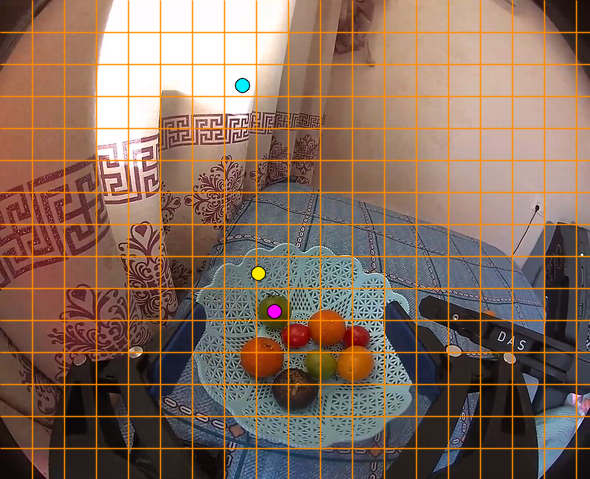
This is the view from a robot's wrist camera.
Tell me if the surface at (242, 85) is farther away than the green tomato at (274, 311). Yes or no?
Yes

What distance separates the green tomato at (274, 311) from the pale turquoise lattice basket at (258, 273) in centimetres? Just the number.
5.1

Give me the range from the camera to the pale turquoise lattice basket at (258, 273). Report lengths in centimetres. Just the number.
25.3

